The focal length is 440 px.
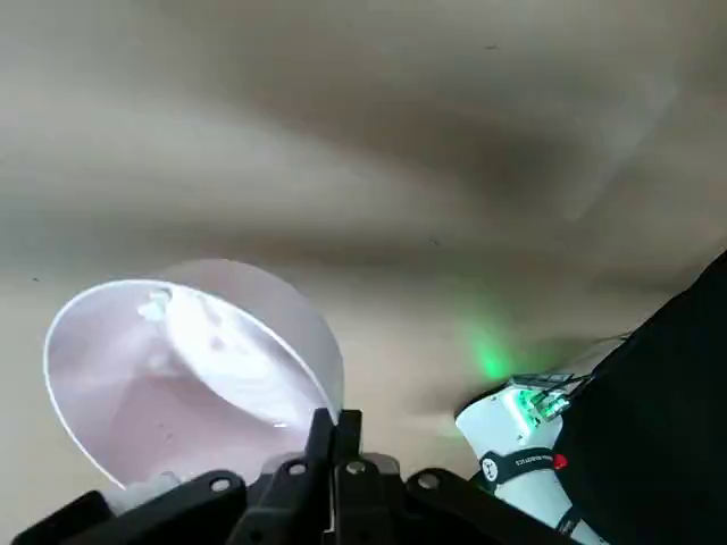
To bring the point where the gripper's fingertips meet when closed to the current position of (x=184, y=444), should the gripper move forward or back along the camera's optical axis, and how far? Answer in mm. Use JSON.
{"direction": "forward", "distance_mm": 45}

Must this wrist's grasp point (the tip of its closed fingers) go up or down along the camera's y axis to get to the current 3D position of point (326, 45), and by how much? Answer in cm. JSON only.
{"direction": "up", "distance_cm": 22.4}

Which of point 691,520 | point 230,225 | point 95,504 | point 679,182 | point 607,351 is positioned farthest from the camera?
point 607,351

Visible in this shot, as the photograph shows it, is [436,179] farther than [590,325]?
No

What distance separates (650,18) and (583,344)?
0.552 metres

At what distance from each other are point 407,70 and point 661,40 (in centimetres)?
23.7

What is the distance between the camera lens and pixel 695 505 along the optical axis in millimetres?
645

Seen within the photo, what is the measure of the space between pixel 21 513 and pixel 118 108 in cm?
73.8

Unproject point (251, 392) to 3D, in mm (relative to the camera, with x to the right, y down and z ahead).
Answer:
(-55, 57, 214)

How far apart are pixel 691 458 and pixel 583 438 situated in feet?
0.589

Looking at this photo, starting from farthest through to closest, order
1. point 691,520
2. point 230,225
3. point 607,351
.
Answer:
point 607,351
point 691,520
point 230,225

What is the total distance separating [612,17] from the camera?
36.3 cm

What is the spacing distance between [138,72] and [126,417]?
0.241 meters

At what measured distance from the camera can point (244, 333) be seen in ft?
0.647

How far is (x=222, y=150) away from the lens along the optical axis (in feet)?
1.188

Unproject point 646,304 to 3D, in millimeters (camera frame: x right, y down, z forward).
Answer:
(474, 51, 734)

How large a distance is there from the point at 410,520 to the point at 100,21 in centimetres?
33.6

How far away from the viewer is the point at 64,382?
0.541 ft

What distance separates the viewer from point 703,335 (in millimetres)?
687

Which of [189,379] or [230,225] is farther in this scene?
[230,225]

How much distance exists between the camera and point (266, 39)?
311 mm

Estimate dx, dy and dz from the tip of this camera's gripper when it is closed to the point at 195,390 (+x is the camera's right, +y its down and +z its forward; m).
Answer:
(-0.073, 0.001, 0.057)

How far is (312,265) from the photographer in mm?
480

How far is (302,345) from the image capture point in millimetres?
148

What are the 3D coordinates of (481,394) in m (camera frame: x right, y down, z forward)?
(0.217, 0.225, 0.820)

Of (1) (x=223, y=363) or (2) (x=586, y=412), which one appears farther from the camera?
(2) (x=586, y=412)

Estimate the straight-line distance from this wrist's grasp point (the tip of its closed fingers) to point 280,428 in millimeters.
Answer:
72
